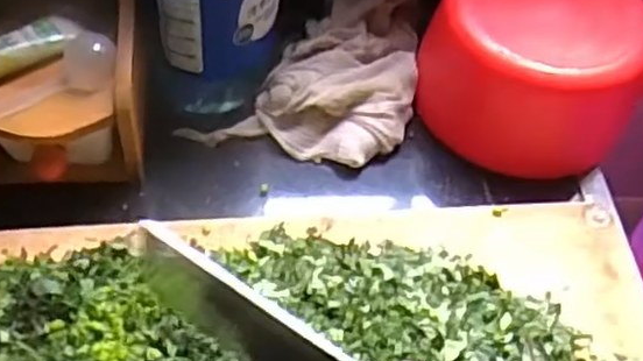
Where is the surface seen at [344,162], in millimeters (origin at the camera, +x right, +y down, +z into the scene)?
(17, -14, 594)

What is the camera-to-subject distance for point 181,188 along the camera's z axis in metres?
0.59

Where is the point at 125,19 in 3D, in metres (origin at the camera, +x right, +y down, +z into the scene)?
(-0.136, -0.112, 0.537)

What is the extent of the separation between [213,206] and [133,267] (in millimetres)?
95

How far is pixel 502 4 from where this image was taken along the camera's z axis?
579 mm

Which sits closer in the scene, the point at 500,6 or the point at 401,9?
the point at 500,6

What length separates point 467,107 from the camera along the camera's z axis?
0.60 m

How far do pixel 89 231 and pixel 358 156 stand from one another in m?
0.20

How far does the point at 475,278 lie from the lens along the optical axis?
1.626 ft

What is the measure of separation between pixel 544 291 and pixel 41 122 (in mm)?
356

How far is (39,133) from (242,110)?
195 mm

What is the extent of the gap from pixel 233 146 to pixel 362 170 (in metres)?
0.10

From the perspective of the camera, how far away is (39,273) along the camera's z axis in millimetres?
474

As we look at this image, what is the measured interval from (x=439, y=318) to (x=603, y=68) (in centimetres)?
22.1

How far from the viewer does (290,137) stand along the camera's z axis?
1.978 feet

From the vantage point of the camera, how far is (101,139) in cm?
56.8

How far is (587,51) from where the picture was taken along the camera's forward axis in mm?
557

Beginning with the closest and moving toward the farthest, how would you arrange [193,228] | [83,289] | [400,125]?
[83,289] → [193,228] → [400,125]

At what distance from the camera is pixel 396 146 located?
61.1 centimetres

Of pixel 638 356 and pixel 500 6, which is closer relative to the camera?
pixel 638 356

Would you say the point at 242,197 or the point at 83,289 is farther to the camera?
the point at 242,197

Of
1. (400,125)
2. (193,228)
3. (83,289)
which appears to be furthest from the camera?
(400,125)

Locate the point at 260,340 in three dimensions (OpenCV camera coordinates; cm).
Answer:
(-3.3, 8.7, 42.6)
